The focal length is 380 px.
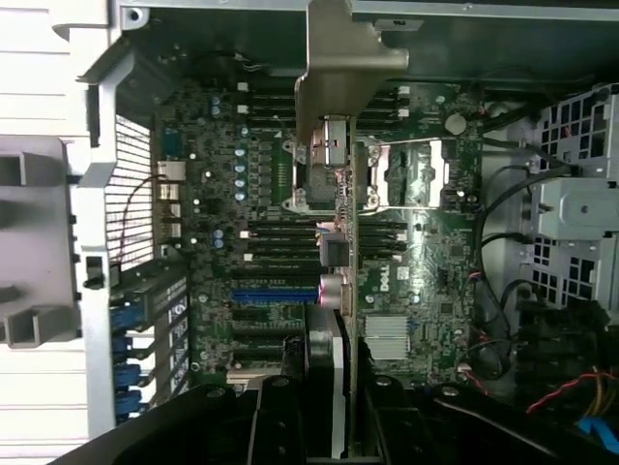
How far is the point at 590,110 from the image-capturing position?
0.312 m

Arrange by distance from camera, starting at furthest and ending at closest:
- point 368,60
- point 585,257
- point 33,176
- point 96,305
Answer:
point 33,176 → point 585,257 → point 96,305 → point 368,60

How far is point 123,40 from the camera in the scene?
0.705 ft

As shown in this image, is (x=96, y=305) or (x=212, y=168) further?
(x=212, y=168)

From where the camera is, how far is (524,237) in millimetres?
385

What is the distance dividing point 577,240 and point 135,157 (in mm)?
371

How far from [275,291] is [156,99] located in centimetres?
19.8

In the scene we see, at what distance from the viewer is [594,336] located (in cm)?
30.2

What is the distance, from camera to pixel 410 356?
0.385 metres

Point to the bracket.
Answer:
(333, 69)

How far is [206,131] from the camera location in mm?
359

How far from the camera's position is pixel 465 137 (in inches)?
14.37

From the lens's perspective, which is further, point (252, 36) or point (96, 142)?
point (252, 36)

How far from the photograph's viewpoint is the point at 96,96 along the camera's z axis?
226 mm

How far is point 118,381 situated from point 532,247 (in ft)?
1.279

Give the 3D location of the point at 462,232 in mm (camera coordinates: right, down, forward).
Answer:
(152, -5, 374)

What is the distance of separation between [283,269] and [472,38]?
9.61 inches

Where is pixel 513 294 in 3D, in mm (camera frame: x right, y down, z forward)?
(206, 57, 381)
